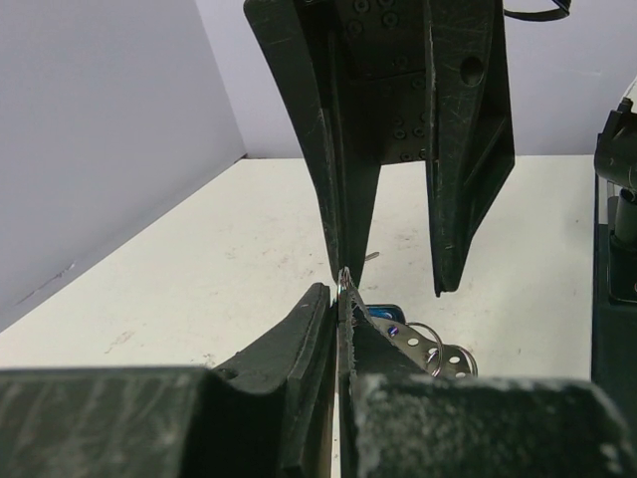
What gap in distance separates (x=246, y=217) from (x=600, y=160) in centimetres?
51.9

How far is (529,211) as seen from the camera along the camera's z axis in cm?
54.9

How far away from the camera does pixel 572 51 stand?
0.617 m

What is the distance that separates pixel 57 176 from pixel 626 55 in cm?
87.8

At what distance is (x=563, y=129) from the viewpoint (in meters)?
0.683

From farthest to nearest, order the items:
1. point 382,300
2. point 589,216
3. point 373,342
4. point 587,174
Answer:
point 587,174
point 589,216
point 382,300
point 373,342

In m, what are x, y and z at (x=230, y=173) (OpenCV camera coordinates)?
(-0.184, -0.138, 0.930)

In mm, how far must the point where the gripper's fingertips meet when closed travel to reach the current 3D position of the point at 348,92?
88

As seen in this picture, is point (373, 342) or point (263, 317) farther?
point (263, 317)

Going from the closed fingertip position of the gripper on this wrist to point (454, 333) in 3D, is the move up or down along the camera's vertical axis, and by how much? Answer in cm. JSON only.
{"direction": "down", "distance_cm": 7.3}

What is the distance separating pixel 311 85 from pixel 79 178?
2.243 ft

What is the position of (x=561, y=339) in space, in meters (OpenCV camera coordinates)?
(0.219, 0.090, 0.369)

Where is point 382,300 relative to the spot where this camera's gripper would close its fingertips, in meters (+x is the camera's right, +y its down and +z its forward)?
(0.065, 0.049, 0.325)

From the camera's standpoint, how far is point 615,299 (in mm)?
382

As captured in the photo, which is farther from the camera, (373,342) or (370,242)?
(370,242)

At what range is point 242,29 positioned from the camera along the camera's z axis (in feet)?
2.853

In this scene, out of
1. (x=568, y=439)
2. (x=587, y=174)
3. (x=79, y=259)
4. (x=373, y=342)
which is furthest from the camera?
(x=79, y=259)

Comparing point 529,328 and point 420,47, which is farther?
point 529,328

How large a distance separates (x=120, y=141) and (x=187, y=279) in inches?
12.97

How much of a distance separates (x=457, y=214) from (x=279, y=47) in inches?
3.63

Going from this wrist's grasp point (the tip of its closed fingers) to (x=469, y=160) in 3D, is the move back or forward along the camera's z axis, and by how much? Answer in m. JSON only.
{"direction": "forward", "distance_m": 0.019}

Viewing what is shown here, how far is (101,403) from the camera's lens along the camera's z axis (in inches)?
1.29

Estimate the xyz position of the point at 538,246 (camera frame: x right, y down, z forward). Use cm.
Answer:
(25.8, 0.9, 48.4)

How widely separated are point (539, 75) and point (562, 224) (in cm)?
28.9

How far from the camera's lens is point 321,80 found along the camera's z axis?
6.60 inches

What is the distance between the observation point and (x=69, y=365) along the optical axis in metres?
0.511

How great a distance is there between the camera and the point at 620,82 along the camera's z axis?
0.611 meters
